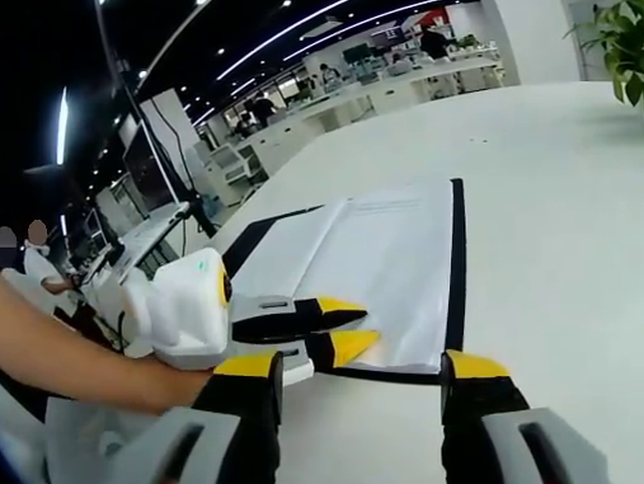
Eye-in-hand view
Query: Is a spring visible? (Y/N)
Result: N
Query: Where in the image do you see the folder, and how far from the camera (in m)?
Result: 457,272, 0.24 metres
